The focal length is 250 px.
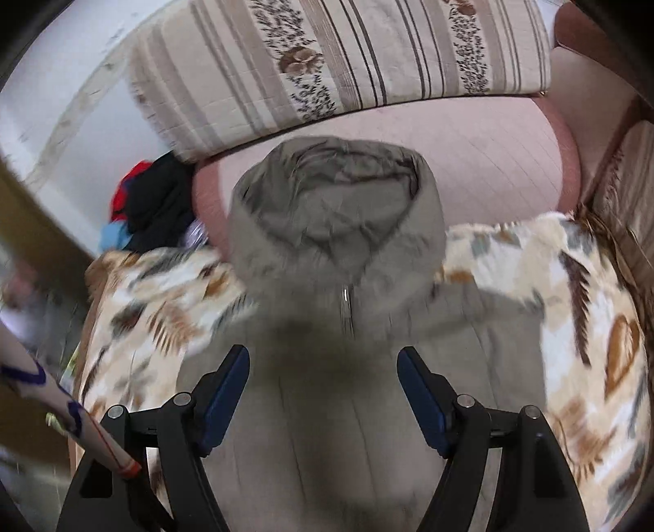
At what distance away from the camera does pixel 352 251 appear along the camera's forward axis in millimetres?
308

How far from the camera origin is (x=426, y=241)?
0.942ft

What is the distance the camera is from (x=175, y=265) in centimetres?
48.4

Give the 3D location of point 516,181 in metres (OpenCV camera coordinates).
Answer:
(0.326, -0.170, 0.303)

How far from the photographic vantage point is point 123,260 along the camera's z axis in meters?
0.534

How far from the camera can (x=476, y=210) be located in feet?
1.180

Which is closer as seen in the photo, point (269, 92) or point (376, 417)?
point (376, 417)

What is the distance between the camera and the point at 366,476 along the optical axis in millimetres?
173

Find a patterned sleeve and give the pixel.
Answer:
(61,405)

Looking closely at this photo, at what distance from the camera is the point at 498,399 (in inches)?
8.43

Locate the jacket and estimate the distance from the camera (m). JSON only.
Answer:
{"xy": [311, 430], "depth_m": 0.220}

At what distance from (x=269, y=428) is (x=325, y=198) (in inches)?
11.03

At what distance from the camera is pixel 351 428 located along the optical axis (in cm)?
21.1

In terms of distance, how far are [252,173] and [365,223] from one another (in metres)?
0.162

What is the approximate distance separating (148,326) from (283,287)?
36.8cm

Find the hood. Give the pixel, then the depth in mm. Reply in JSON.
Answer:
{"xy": [339, 213], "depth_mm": 306}

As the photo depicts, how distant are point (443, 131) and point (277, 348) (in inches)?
15.38

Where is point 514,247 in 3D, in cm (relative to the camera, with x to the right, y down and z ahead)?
(32.7, -5.9, 33.6)

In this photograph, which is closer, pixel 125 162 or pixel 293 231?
pixel 293 231

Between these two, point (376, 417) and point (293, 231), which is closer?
point (376, 417)
